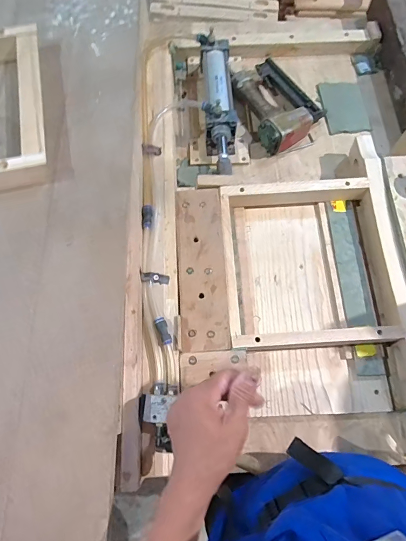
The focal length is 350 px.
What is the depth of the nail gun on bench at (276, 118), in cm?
74.1
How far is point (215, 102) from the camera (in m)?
0.677
